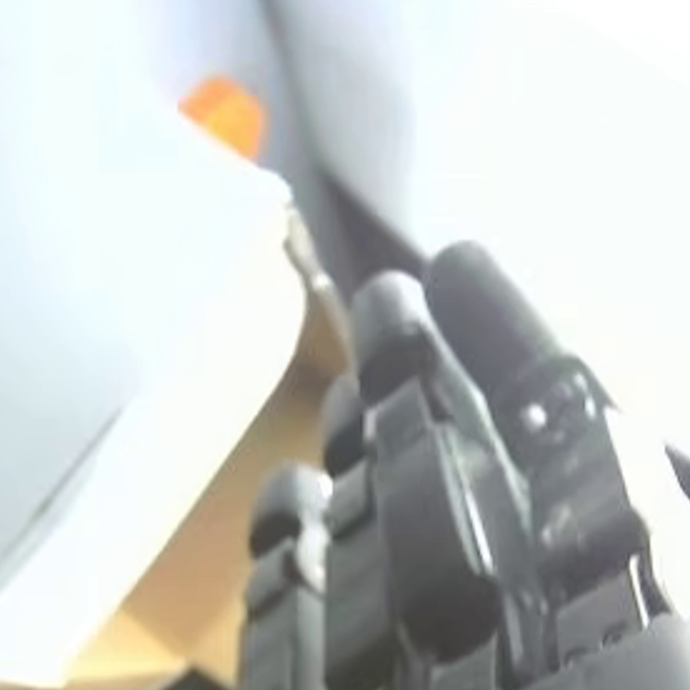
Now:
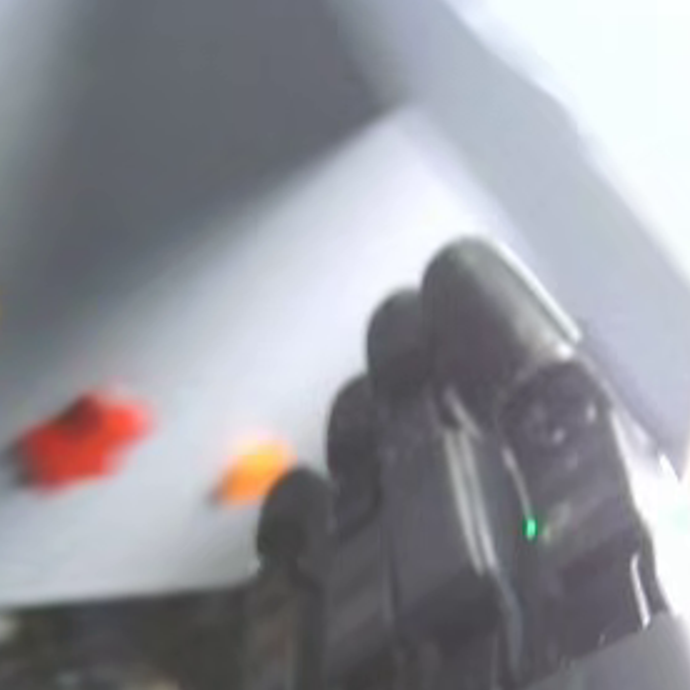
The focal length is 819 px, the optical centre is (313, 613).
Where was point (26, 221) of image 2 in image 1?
out of view
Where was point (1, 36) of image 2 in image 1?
out of view
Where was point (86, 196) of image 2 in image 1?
out of view
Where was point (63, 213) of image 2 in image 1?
out of view
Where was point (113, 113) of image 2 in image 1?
out of view
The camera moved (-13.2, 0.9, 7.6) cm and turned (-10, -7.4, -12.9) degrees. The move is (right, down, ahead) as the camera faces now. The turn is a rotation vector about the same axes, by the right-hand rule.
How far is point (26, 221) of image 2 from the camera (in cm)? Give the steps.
Match in image 1: out of view, so can't triangulate
Depth ≈ 25.5 cm
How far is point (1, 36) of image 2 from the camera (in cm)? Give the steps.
Match in image 1: out of view, so can't triangulate
Depth ≈ 19.8 cm
